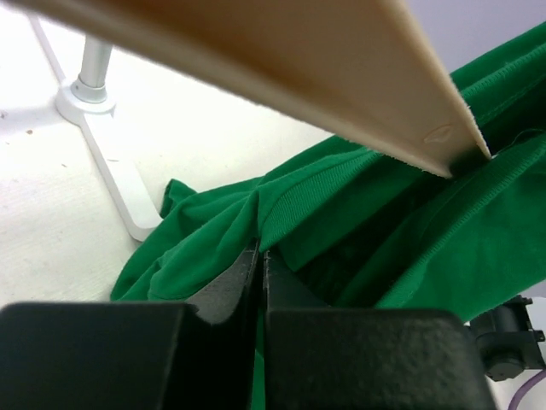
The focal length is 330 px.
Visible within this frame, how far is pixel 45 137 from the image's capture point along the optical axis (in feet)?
1.11

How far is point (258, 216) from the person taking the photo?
148 mm

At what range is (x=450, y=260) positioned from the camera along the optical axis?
0.522ft

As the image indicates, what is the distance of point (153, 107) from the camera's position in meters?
0.45

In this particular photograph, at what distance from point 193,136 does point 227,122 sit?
0.08 m

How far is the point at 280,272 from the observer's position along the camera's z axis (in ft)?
0.37

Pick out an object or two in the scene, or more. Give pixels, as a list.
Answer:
- green cloth (358, 222)

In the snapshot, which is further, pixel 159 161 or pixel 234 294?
pixel 159 161

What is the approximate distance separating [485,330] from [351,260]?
36.5cm

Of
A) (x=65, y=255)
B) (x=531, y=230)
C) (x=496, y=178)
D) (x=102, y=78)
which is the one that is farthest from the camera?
(x=102, y=78)

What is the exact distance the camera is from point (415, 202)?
148 mm

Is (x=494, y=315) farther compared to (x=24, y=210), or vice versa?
(x=494, y=315)

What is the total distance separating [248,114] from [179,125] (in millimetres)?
143

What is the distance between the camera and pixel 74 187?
0.33 m

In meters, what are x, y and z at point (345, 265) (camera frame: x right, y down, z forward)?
(0.033, 0.028, 0.161)

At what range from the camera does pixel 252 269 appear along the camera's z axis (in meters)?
0.12

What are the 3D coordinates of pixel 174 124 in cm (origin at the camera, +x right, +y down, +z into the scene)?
(-14.2, -11.3, 45.2)

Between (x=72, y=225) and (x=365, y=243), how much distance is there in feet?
0.92
